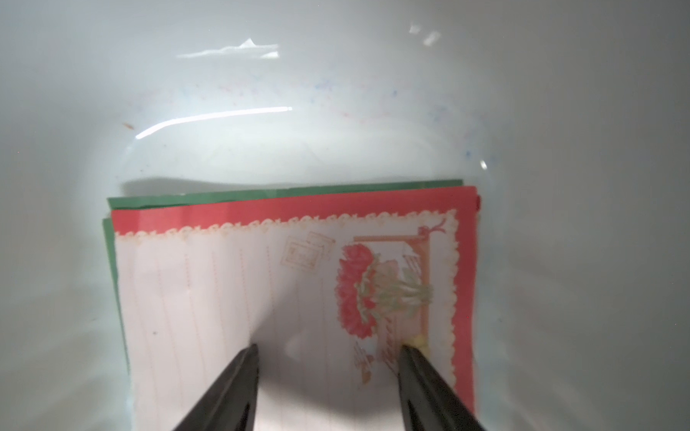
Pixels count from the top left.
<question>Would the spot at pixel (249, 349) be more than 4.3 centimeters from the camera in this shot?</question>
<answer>Yes</answer>
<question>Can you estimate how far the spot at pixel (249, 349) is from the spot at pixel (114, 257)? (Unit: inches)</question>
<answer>Estimated: 2.2 inches.</answer>
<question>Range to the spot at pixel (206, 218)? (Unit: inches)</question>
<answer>The camera is 3.3 inches from the spot at pixel (206, 218).</answer>
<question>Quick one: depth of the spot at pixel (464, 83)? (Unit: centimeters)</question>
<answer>Roughly 8.9 centimeters from the viewpoint.</answer>
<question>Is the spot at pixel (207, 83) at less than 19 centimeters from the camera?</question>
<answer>Yes</answer>
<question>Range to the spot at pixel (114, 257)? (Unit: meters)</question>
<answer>It's 0.087 meters away.</answer>
